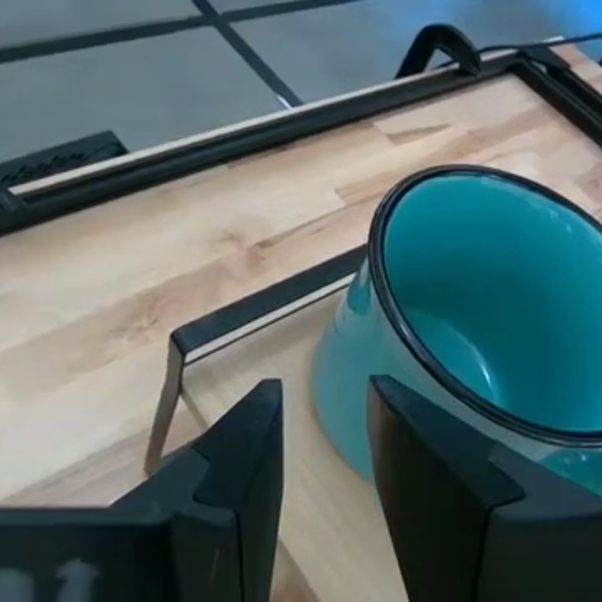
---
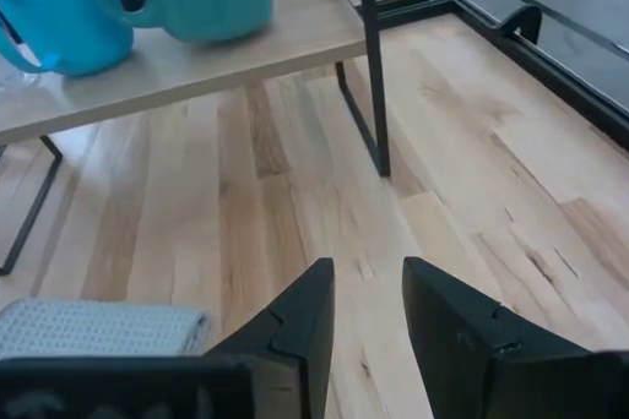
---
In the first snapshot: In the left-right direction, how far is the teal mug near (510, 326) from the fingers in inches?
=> right 3.9 inches
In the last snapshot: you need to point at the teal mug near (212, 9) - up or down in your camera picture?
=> up
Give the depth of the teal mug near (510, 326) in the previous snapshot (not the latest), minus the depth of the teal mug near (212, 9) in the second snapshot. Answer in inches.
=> -2.3 inches
